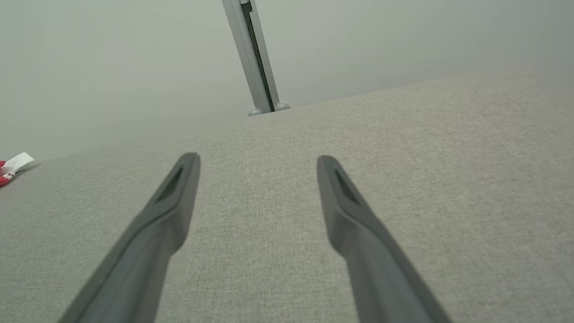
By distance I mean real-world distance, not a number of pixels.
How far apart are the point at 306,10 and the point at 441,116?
41.0 cm

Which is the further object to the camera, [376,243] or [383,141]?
[383,141]

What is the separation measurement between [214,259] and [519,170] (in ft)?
0.824

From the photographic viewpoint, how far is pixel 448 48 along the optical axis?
65.2 cm

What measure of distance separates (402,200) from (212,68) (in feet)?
1.890

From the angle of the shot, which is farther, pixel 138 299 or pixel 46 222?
pixel 46 222

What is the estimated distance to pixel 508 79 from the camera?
0.378m

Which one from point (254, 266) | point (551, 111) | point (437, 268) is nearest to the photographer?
point (437, 268)

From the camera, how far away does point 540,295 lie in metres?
0.175

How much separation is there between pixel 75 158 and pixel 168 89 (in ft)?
1.008

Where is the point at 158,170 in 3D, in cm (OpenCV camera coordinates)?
(-16.0, 1.1, 36.2)

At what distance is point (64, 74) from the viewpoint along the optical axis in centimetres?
70.8

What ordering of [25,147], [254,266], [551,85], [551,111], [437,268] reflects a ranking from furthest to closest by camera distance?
[25,147] > [551,85] > [551,111] > [254,266] > [437,268]

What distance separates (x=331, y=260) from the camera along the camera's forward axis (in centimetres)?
21.5

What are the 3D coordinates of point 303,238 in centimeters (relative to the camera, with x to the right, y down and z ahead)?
(1.2, 5.8, 23.4)

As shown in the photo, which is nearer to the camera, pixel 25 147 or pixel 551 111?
pixel 551 111

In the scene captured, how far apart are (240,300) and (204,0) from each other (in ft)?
1.990

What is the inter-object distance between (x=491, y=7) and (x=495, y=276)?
626mm

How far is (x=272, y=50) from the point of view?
2.202ft

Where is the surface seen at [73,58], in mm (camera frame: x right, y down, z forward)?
(-527, -255, 682)

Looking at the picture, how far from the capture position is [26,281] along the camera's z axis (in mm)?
254

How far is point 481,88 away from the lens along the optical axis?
0.373 meters

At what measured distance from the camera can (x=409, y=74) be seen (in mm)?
692
